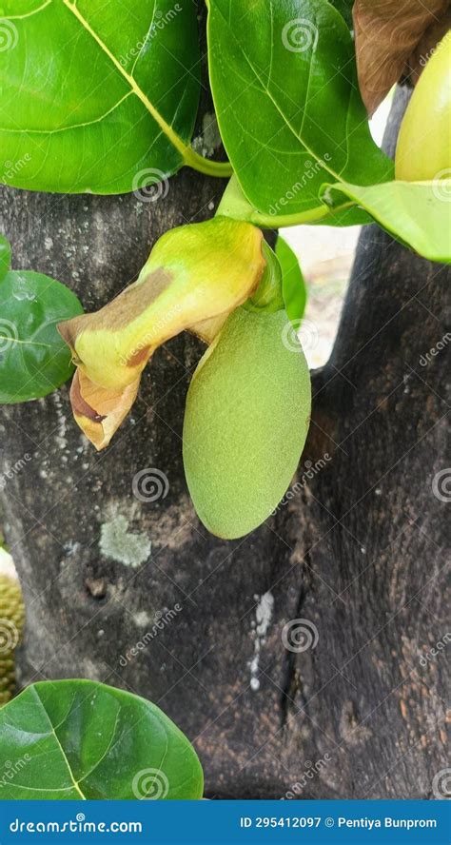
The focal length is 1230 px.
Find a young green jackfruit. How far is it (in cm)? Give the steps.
Position in the image: (246, 421)
Edges: (227, 539), (264, 310)
Apparent size = √((264 - 227)² + (539 - 310)²) = 232 px
Physical size ≈ 8.5 cm
Depth = focal length · physical size / apparent size = 1230 · 8.5 / 232 = 45.1 cm
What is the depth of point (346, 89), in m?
0.457
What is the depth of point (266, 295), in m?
0.454
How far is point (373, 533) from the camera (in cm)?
49.9
